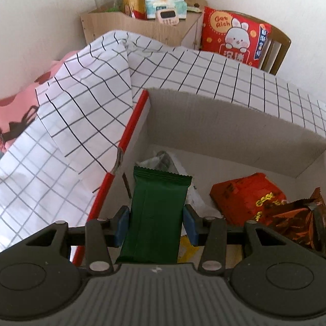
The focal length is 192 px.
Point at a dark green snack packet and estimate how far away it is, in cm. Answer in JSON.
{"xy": [158, 208], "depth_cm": 13.4}
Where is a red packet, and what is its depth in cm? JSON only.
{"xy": [245, 195], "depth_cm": 20.3}
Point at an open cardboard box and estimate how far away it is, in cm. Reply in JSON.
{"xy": [234, 116], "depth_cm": 22.0}
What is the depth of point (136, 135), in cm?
20.2
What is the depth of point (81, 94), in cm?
33.5
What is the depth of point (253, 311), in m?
0.035
